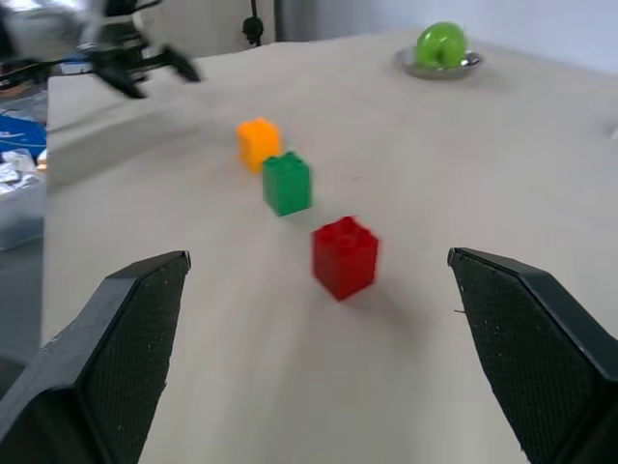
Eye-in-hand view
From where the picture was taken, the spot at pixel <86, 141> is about 43.9 centimeters away.
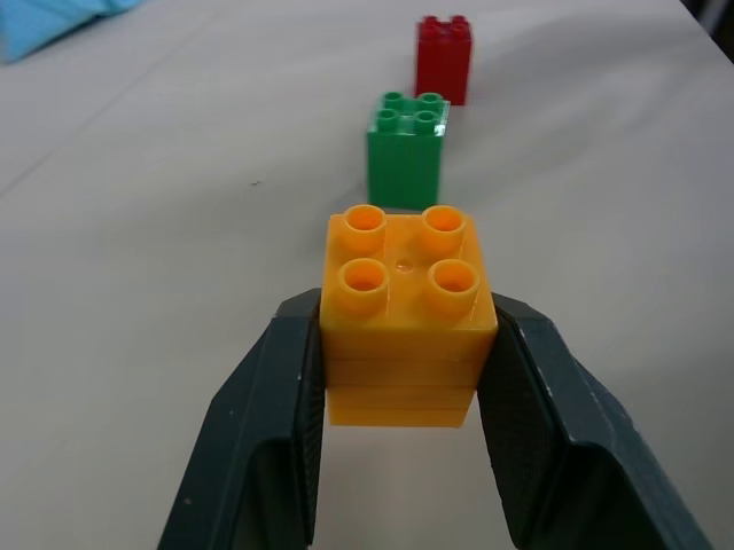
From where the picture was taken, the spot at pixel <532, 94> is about 27.0 centimeters away.
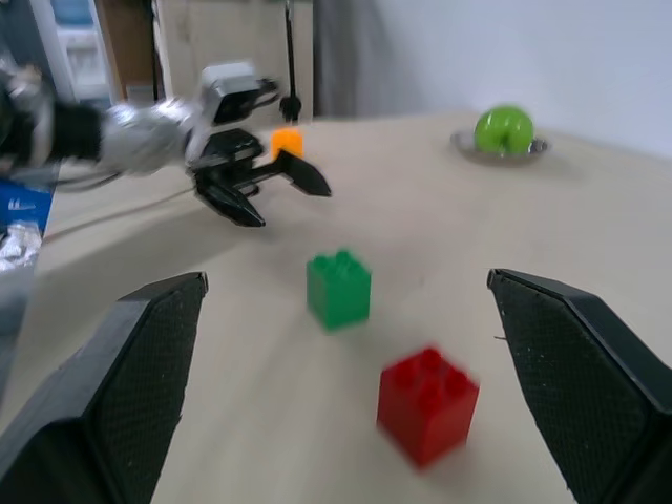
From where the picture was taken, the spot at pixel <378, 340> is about 26.3 centimeters away.
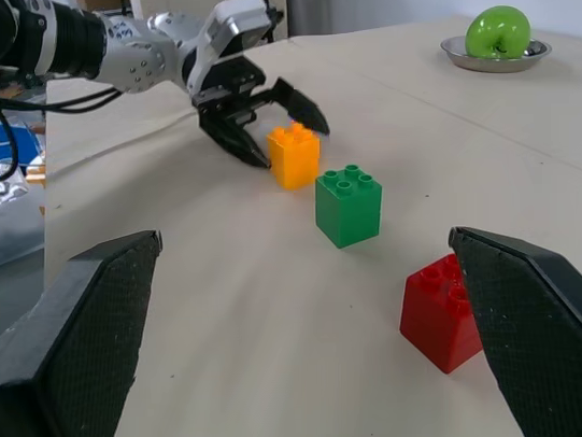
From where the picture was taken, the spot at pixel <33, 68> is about 31.9 centimeters away.
